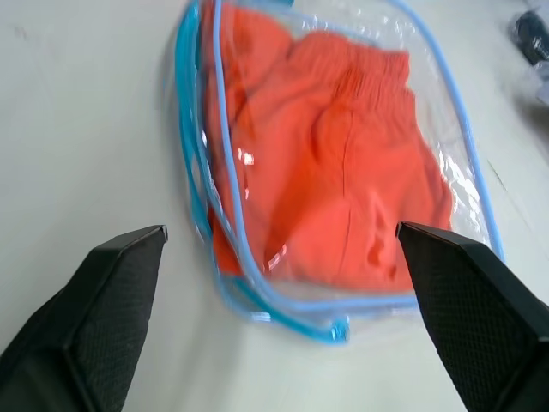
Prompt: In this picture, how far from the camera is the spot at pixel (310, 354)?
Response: 170 mm

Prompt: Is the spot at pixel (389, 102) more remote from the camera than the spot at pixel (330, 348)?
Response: yes

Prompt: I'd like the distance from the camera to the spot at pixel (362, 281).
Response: 185 mm

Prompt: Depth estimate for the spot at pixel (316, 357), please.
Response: 170 mm

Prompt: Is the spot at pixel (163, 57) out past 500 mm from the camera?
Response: no

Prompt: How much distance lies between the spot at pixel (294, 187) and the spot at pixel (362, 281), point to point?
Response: 64 mm

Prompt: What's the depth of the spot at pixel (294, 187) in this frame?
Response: 190 mm

